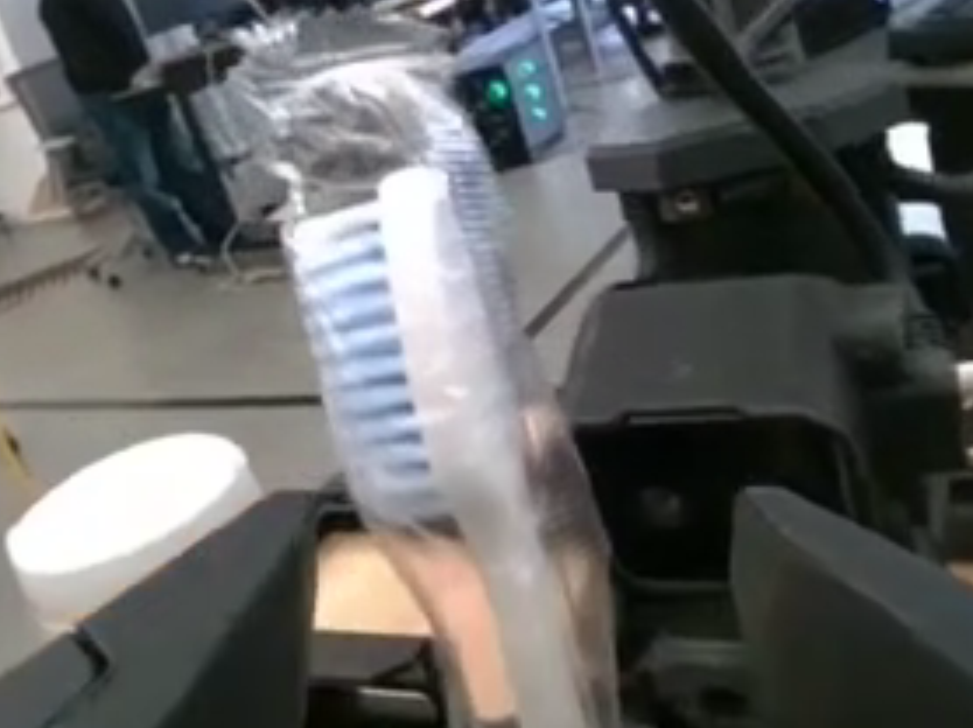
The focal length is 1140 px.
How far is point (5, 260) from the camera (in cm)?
553.9
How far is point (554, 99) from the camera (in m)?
5.097
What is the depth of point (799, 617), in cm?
9.0
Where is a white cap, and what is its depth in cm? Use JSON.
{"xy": [152, 495], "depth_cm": 47.7}
